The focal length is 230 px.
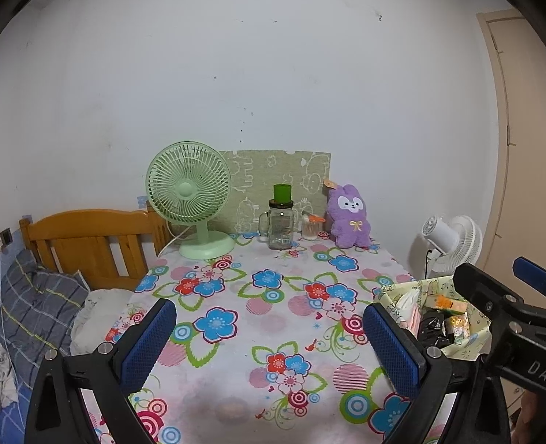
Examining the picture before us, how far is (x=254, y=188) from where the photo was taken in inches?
29.46

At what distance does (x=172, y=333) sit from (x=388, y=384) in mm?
372

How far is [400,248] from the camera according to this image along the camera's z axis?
2.898ft

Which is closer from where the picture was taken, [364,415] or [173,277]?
[364,415]

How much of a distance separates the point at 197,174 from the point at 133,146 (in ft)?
1.240

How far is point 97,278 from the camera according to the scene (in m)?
0.750

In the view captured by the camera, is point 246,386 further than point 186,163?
No

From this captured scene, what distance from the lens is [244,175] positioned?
73.0cm

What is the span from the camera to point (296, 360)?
0.991ft

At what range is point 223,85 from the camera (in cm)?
62.1

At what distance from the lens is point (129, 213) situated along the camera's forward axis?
68.5 cm

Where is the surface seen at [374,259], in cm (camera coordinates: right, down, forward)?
(29.7, 10.6, 60.5)

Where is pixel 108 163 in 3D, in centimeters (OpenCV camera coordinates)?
(-60.2, -22.7, 64.7)

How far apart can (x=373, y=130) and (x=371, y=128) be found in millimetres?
14

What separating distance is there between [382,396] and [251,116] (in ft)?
2.528

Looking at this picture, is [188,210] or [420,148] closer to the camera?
[188,210]

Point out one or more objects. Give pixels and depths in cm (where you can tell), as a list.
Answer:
- purple plush rabbit (350, 217): 67.9 cm
- green fan (191, 200): 50.7 cm
- counter (266, 413): 21.4 cm
- glass mug (280, 226)
- small jar (310, 228): 72.5 cm

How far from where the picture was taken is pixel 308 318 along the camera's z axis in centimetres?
39.5
